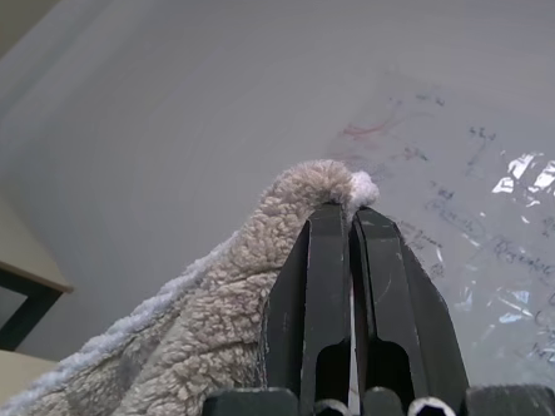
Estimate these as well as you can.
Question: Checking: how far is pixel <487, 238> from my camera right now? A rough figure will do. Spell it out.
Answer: Four feet

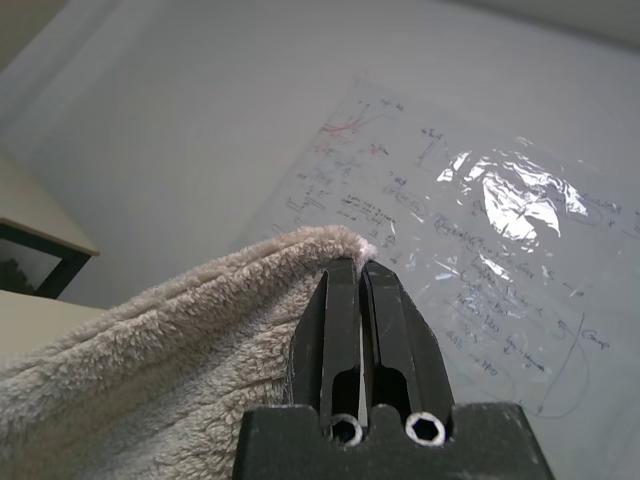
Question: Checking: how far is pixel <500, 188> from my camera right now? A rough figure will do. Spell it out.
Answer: Four feet

